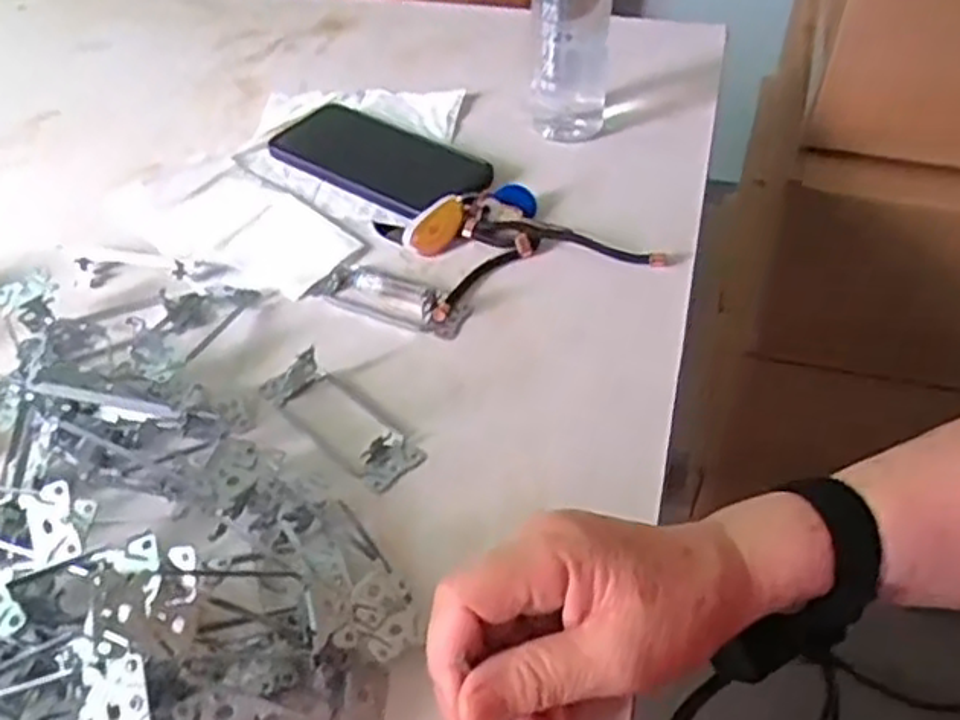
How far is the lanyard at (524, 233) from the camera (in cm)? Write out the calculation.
Edge pixels: (433, 315), (668, 255)
True span ≈ 16.1 cm
Apparent span = √((668 − 433)² + (315 − 255)²) = 243 px
Focal length ≈ 890 px
Depth = focal length × true span / apparent span = 890 × 16.1 / 243 = 59.0 cm
